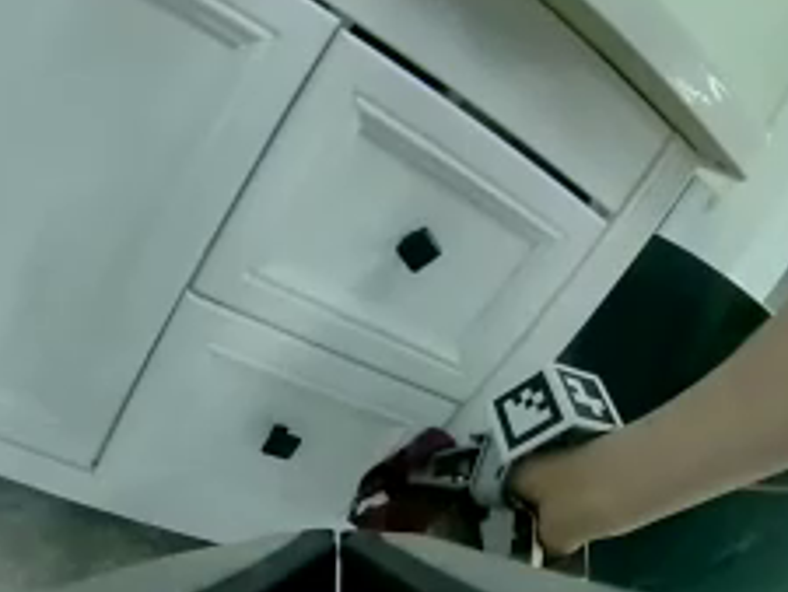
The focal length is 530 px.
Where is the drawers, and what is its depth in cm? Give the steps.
Position in the image: (404, 211)
Opposite edges: (339, 350), (475, 121)
Apparent span = sqrt((475 - 339)**2 + (350 - 121)**2) = 266 px
Actual span ~ 21.4 cm
Depth = focal length * actual span / apparent span = 530 * 21.4 / 266 = 42.6 cm
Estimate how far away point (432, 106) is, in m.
0.364
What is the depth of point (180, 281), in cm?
39.3
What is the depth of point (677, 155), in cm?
41.3
